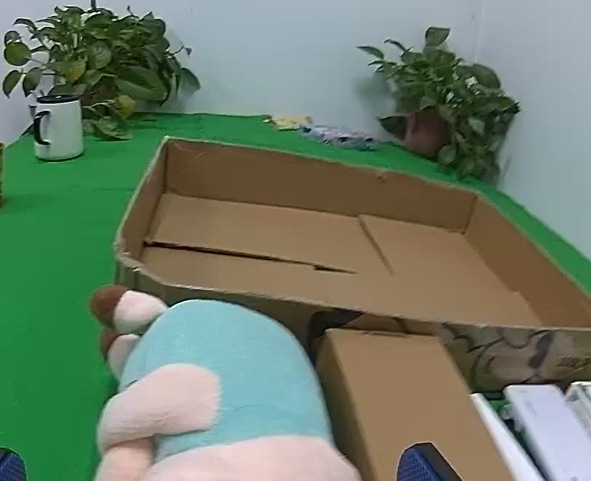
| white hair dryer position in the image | not in frame |
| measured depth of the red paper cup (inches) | not in the image |
